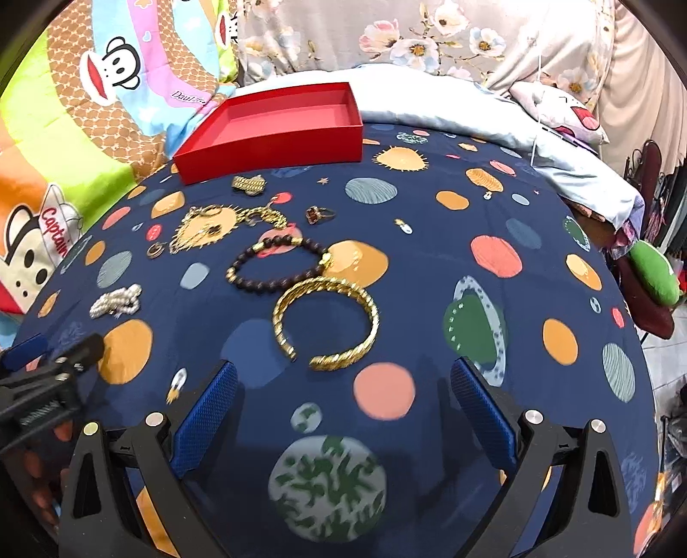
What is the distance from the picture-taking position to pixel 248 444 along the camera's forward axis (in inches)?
4.09

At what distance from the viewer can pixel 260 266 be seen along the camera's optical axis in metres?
0.18

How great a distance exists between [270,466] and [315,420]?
3.2 cm

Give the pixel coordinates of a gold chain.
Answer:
(206, 229)

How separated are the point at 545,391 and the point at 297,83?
42.73 inches

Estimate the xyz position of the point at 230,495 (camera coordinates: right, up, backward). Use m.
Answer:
(-0.052, -0.093, -0.084)

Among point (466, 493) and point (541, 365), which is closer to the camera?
point (466, 493)

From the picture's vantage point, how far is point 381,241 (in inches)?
7.71

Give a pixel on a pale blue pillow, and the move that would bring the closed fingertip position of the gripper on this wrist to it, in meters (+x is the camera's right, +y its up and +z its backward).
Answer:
[493,128], offset (0.293, 0.355, -0.267)

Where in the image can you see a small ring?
(319, 213)

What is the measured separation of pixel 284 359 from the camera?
0.14m

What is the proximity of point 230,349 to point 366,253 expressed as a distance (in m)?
0.11

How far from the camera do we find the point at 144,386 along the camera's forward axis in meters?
0.12

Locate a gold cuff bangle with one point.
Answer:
(326, 322)

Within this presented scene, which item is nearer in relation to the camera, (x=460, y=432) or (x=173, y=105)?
(x=460, y=432)

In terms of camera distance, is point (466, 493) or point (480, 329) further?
point (480, 329)

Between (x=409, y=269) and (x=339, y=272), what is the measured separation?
0.05 m

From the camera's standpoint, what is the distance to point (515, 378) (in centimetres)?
12.1

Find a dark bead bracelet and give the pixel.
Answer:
(277, 264)

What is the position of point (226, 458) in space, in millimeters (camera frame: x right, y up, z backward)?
(-56, -80, -98)

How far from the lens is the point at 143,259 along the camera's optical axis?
19.3 centimetres

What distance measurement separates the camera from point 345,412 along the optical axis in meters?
0.12
